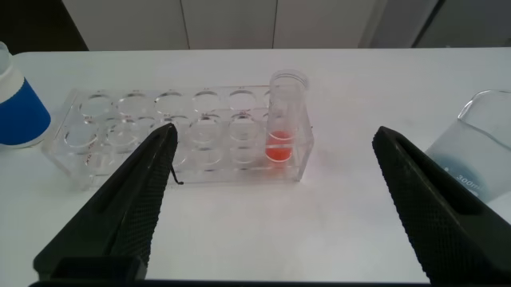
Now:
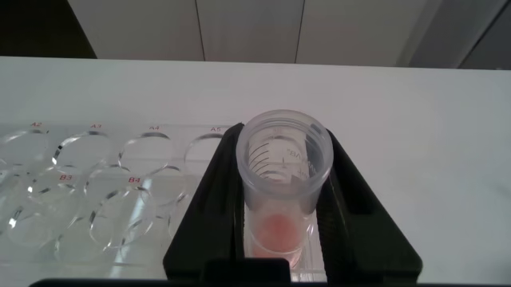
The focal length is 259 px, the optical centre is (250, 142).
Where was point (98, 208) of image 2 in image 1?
hidden
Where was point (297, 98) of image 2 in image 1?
[273, 72]
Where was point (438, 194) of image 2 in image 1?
[360, 124]
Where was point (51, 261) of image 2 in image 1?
hidden
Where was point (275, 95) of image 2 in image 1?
[257, 71]
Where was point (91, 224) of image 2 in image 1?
hidden
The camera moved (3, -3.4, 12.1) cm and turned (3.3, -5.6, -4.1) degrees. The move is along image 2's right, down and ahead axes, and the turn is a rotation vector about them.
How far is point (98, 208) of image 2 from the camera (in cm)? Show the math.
Match in image 1: hidden, so can't triangulate
Estimated depth ≈ 18.7 cm
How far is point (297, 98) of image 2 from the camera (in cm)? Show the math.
Match in image 1: (273, 72)
Lens distortion: small
With the camera's turn undone = (273, 72) rotated by (-3.3, 5.6, 4.1) degrees = (303, 90)
Disparity in y = 90 - 98 = -8 px, too small to triangulate
Estimated depth ≈ 26.7 cm
